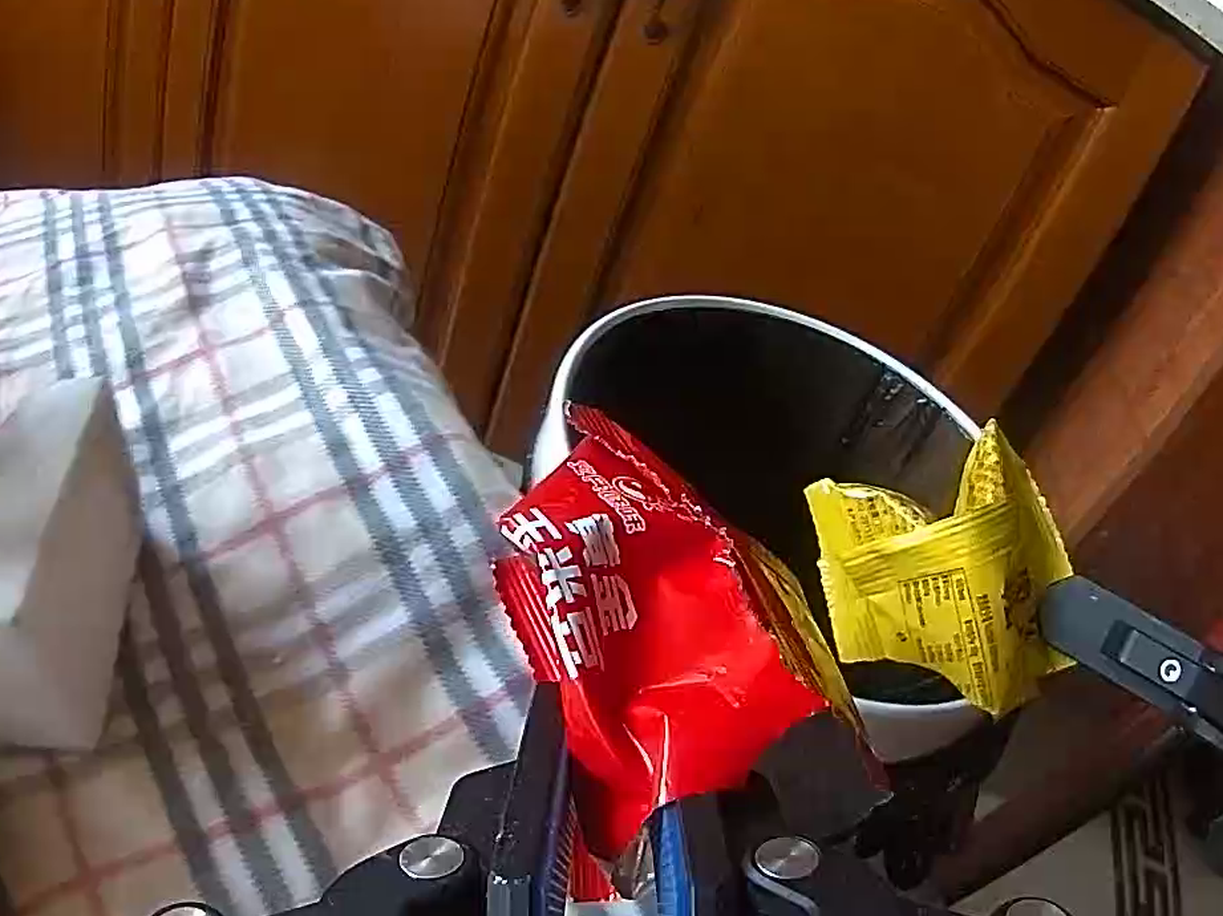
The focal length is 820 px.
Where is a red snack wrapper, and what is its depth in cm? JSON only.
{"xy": [681, 651], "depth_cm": 10.6}
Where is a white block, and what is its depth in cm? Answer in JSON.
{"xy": [25, 590], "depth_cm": 12.9}
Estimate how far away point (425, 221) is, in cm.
74.1
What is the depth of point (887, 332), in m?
0.690
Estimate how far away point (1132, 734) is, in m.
0.402
